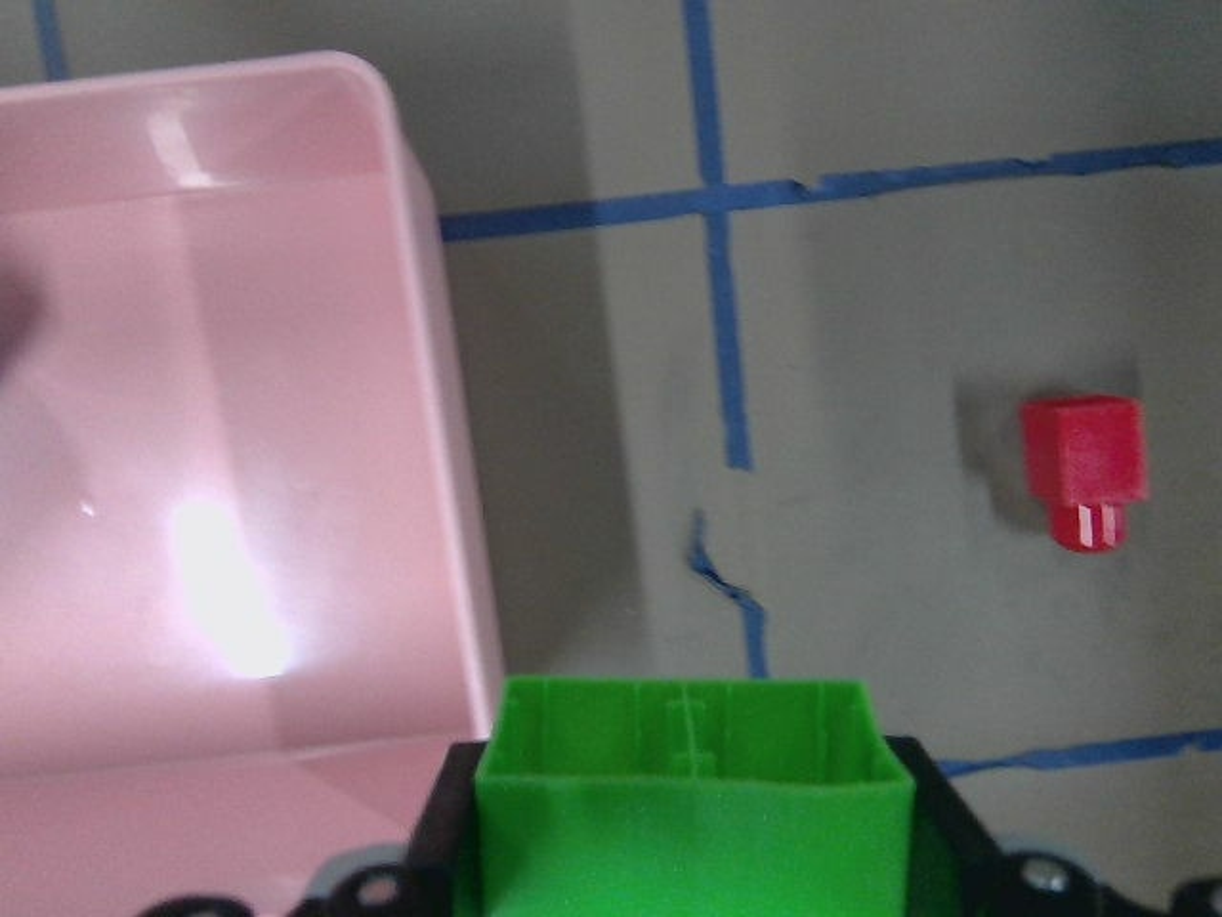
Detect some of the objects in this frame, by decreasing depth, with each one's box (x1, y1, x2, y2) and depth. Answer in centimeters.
1. pink plastic bin: [0, 53, 500, 917], 35.6 cm
2. red plastic block: [1022, 395, 1148, 552], 32.5 cm

